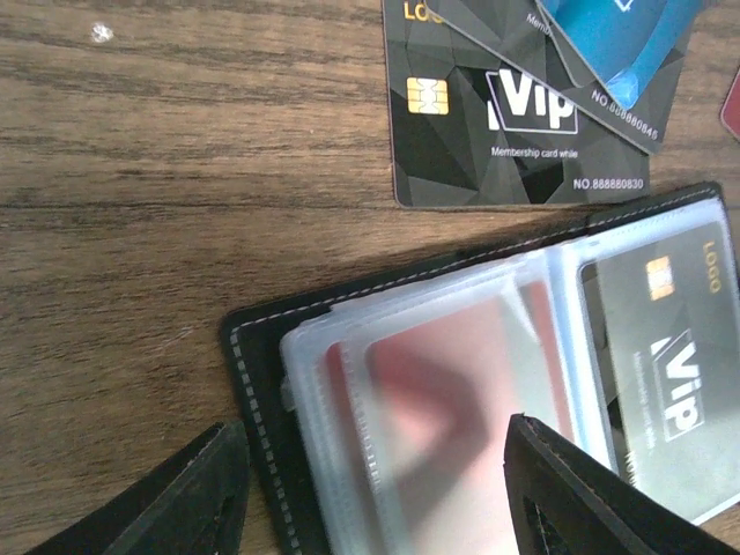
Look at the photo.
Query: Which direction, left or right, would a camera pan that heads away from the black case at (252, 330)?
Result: right
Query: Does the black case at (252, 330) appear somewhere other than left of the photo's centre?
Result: no
